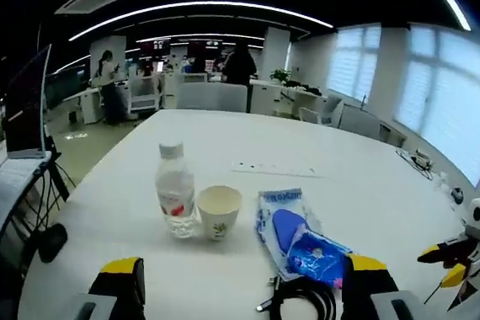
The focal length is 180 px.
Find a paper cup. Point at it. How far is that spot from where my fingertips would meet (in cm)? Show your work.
Where the fingertips would meet: pixel (240, 249), depth ≈ 12.4 cm
Paper cup: pixel (218, 201), depth ≈ 28.2 cm
Ahead = object depth - fingertip depth = 28.2 - 12.4 = 15.8 cm
Right of the fingertips ≈ -3.8 cm
Down from the fingertips ≈ -1.7 cm
Total distance = sqrt(ahead^2 + right^2 + down^2) = sqrt(15.8^2 + (-3.8)^2 + (-1.7)^2) = 16.3 cm
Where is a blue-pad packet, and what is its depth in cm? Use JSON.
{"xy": [316, 258], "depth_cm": 25.7}
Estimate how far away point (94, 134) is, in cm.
233.6
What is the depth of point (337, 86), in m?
3.215
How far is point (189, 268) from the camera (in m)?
0.252
